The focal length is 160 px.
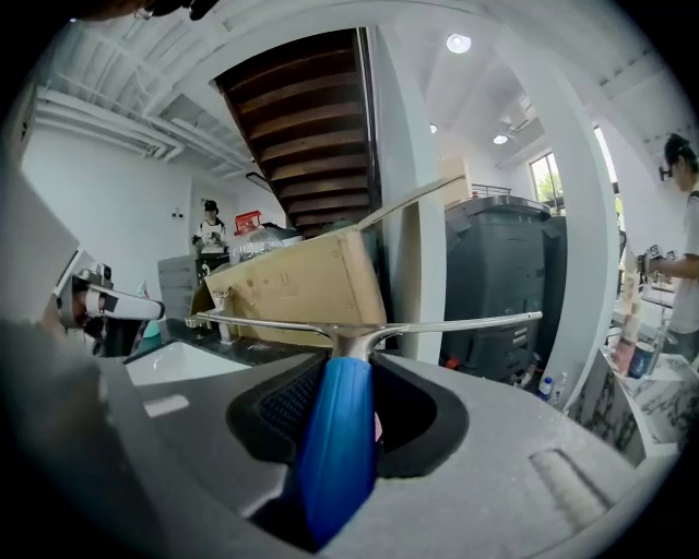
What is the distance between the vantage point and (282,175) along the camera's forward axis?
5.340 ft

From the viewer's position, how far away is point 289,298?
387mm

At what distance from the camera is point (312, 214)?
7.326ft

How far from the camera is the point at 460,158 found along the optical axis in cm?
136.5

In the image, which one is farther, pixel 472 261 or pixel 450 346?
pixel 450 346

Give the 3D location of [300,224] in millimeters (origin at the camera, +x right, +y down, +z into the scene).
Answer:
(-726, -748, 2301)

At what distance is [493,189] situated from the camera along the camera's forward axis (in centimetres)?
407.0

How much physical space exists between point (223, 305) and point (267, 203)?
3088mm

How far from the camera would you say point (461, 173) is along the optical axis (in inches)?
54.46

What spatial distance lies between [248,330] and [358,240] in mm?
431

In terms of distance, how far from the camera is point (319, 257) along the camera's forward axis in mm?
341

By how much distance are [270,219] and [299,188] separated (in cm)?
134.8

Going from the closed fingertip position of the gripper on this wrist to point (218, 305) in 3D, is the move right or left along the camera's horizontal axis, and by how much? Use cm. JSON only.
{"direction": "left", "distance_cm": 36.0}

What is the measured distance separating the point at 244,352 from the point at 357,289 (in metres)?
0.351

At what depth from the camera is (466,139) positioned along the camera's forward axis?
360.2cm

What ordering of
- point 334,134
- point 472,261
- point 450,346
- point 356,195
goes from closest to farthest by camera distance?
1. point 472,261
2. point 450,346
3. point 334,134
4. point 356,195

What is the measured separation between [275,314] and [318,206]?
1912 mm

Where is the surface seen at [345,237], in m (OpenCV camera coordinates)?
(-0.010, -0.076, 0.323)

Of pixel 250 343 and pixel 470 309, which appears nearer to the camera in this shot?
pixel 250 343

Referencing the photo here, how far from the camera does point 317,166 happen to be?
1.567 meters

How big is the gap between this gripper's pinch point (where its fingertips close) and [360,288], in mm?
254

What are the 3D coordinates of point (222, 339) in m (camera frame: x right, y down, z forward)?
(-0.382, 0.190, 0.401)

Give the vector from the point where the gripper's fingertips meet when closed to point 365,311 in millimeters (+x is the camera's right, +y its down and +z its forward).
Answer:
(41, 30, 264)

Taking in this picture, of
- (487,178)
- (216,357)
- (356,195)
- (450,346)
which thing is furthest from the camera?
(487,178)

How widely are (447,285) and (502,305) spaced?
0.264 metres

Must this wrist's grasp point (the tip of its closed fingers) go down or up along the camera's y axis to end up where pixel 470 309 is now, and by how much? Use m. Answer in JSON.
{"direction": "down", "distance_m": 0.095}

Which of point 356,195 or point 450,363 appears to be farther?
point 356,195
